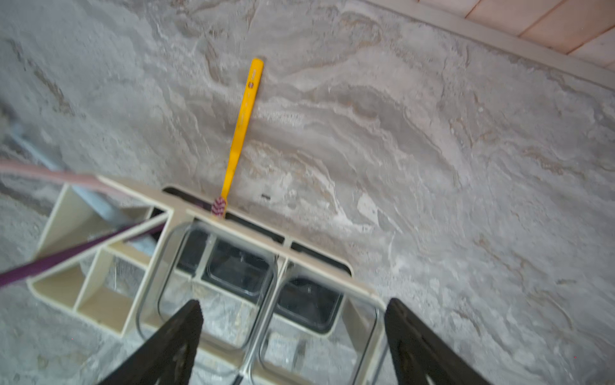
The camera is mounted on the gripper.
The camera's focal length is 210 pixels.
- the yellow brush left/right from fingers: 3 inches left.
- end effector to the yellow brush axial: 5 inches.
